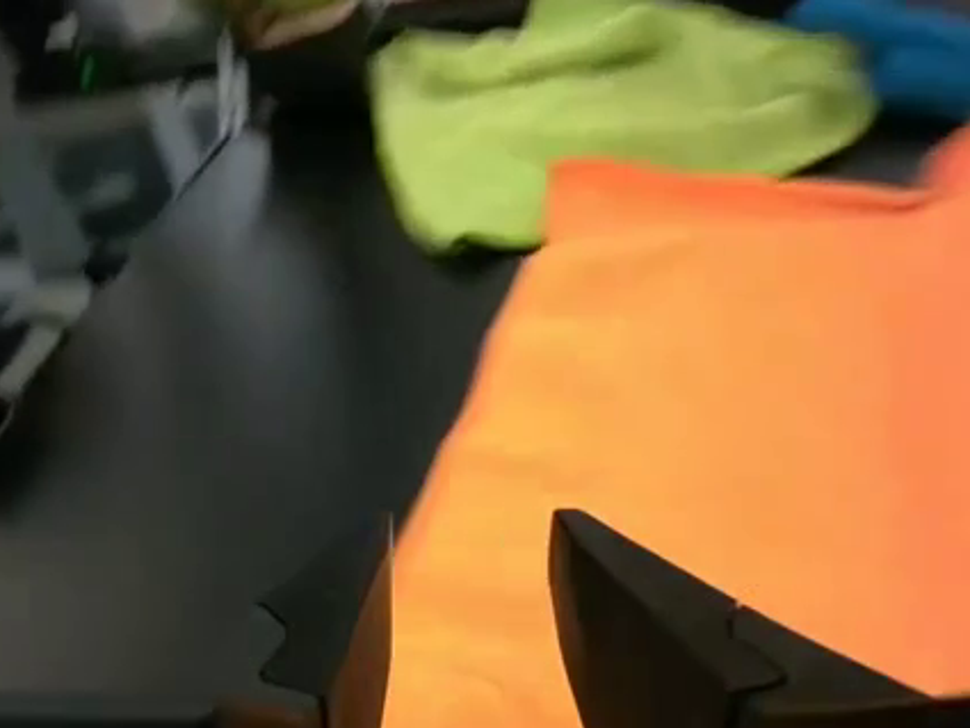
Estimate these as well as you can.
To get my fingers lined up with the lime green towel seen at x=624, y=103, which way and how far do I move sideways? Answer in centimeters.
My estimate is 11.2 centimeters to the right.
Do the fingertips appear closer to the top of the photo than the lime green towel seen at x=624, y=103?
No.
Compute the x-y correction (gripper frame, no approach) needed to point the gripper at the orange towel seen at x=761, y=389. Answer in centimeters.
You'd move 11.3 centimeters to the right and 2.4 centimeters down.
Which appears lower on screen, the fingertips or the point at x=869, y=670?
The point at x=869, y=670 is lower in the photo.
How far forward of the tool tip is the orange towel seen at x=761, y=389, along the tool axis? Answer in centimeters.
It's 14.5 centimeters.
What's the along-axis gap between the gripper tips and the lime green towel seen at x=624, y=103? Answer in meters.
0.340 meters along the approach axis.
